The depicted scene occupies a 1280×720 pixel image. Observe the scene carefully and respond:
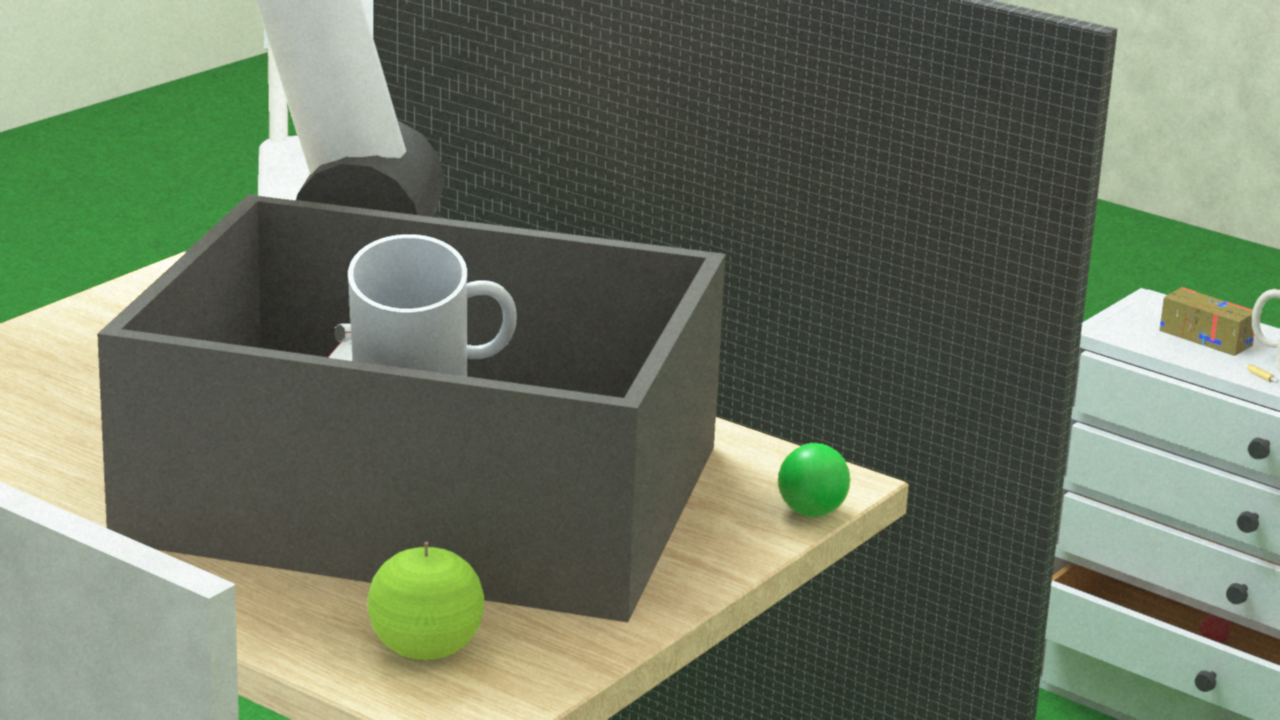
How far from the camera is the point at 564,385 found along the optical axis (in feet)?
7.048

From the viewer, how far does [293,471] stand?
1.901 metres

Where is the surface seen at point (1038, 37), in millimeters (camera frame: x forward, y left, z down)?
(2198, -333, -269)

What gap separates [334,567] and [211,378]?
16.6 cm

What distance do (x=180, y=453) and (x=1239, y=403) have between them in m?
1.725

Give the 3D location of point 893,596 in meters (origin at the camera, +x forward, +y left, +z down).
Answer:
(2.476, -0.238, 0.222)

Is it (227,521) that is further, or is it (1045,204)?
(1045,204)

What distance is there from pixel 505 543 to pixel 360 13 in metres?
0.527

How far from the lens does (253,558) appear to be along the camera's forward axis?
6.360ft

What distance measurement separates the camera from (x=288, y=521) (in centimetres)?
191.9

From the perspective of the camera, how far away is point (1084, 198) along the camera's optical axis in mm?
2220

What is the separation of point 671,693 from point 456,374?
0.835 m

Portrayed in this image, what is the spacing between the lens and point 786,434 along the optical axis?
2491mm

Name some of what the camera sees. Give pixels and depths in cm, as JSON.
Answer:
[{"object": "ball", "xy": [814, 480], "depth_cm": 201.3}]

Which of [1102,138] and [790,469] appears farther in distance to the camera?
[1102,138]

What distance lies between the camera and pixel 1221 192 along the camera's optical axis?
204.65 inches

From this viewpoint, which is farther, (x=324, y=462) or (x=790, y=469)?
(x=790, y=469)

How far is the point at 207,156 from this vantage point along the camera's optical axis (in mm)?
5390
